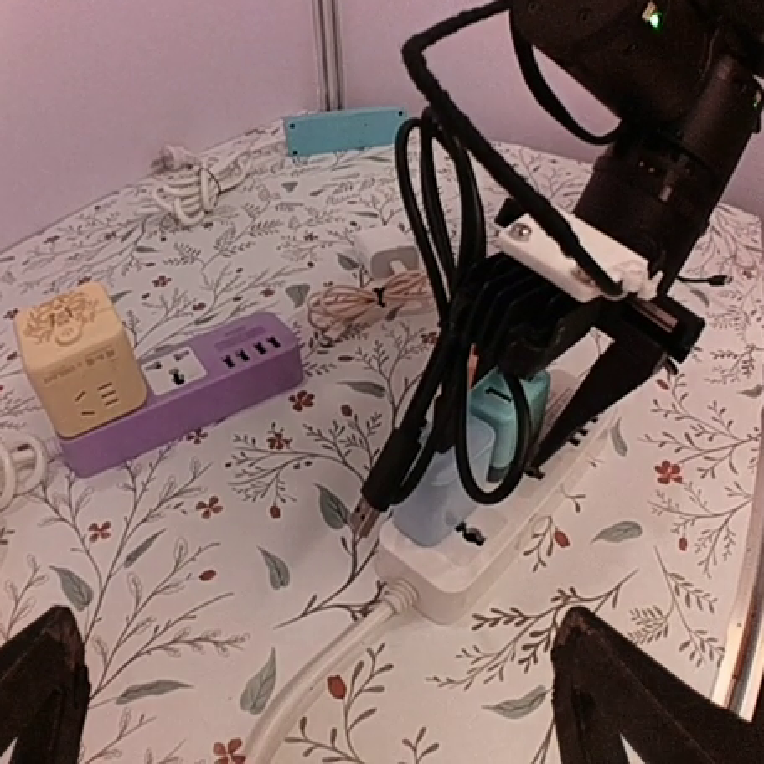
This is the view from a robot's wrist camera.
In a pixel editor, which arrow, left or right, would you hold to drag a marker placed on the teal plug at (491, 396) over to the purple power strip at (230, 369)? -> left
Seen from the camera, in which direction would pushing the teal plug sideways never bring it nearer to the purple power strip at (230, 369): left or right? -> right
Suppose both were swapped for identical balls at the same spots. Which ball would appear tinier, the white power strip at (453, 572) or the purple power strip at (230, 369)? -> the purple power strip
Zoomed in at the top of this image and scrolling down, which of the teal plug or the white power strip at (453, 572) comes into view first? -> the teal plug
